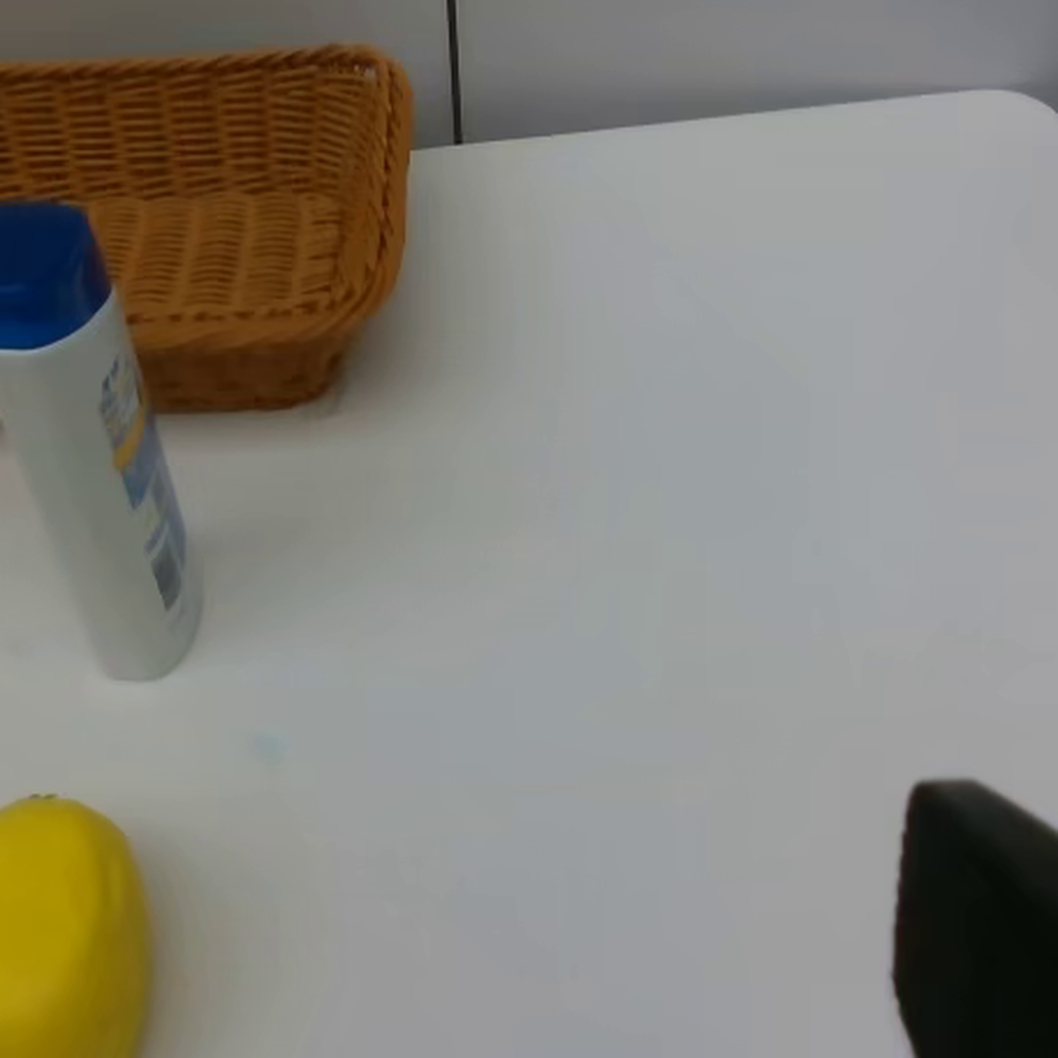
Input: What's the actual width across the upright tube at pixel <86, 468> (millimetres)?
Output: about 41 millimeters
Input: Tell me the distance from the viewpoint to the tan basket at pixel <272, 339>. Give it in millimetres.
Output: about 496 millimeters
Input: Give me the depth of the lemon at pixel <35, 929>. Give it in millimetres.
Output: about 357 millimeters
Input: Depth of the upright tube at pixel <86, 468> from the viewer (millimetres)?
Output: about 396 millimeters
